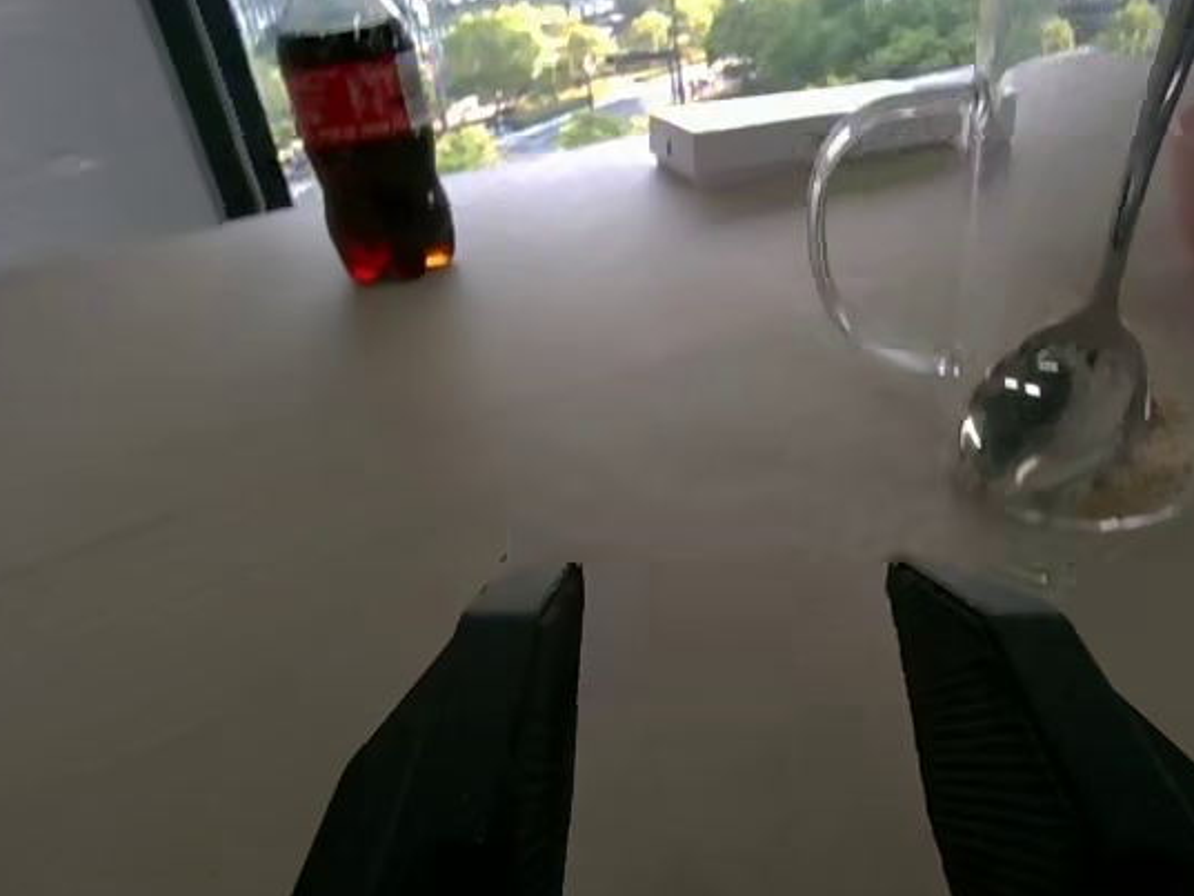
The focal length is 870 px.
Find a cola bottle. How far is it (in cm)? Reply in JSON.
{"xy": [345, 43], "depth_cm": 35.0}
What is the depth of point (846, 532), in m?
0.200
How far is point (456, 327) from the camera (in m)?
0.347
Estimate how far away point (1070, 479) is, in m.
0.196
